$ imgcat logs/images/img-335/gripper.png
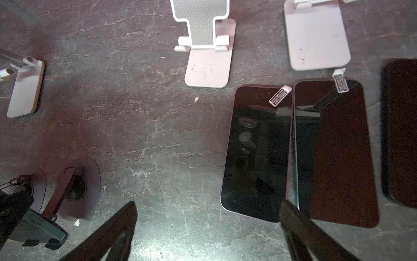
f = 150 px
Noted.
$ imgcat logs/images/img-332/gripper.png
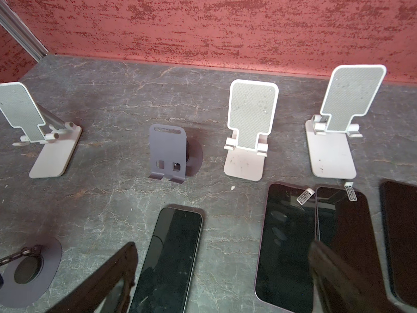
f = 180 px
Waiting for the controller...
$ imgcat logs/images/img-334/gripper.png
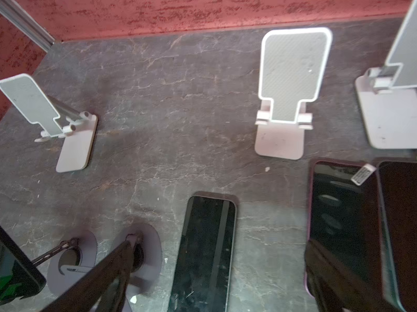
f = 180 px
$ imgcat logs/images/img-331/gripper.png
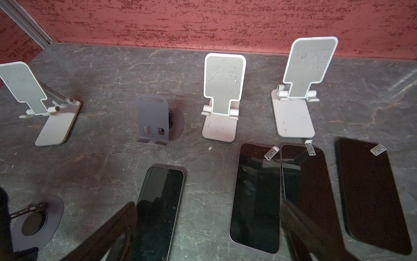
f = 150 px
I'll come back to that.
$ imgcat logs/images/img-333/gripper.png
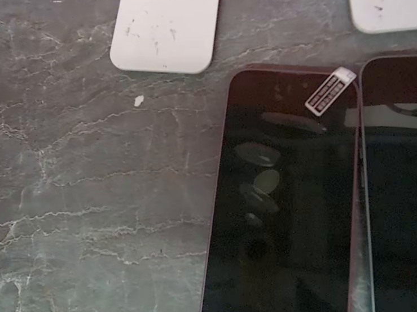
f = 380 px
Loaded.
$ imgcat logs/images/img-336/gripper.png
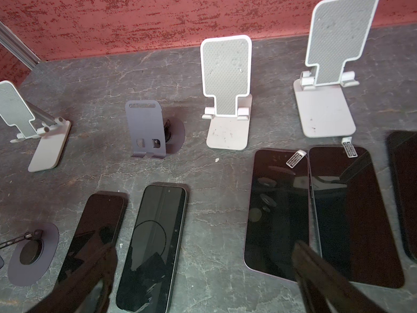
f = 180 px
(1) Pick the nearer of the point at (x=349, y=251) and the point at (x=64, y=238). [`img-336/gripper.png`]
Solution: The closer one is the point at (x=349, y=251).
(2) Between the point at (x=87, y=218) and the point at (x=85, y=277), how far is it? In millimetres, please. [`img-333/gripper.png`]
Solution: My estimate is 31 mm.
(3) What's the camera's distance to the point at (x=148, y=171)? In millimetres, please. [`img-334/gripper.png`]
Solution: I'd say 300 mm.
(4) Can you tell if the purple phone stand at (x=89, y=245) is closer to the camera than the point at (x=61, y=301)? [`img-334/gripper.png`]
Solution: no
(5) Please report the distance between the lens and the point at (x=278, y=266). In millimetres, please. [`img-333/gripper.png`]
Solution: Close to 197 mm.
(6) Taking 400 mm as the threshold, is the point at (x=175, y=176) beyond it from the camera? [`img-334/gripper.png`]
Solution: no
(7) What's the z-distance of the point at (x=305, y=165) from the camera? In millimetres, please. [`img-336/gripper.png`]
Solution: 246 mm from the camera.
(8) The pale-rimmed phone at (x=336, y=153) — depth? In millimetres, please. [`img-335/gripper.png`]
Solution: Around 158 mm.
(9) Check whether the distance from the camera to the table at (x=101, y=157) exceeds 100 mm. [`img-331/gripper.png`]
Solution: yes
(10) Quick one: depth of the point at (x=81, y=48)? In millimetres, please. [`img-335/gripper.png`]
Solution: Approximately 300 mm.
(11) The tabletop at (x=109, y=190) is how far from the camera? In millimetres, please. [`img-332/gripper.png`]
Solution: I'd estimate 325 mm.
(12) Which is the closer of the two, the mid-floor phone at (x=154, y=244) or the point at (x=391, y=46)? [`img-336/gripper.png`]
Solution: It looks like the mid-floor phone at (x=154, y=244) is nearer.
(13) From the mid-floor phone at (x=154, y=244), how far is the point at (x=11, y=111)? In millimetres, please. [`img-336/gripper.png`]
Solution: ~350 mm
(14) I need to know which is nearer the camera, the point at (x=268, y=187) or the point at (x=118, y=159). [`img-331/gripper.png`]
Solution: That would be the point at (x=268, y=187).
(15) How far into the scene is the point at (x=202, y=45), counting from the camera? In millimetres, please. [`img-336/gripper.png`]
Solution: The camera is 232 mm from the point at (x=202, y=45).
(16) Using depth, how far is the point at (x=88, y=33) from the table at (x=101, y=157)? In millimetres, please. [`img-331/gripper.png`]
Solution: Around 464 mm.
